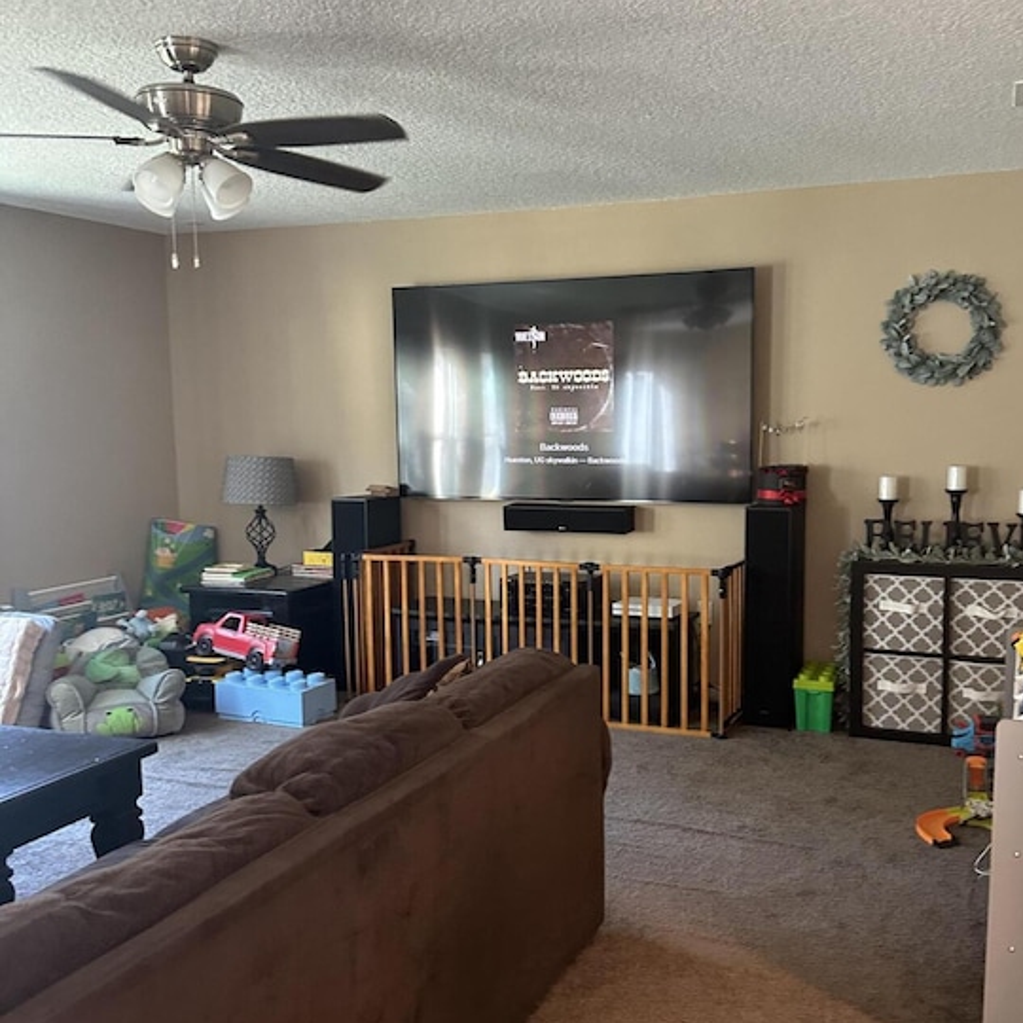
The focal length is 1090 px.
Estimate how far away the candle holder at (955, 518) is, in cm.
493.4
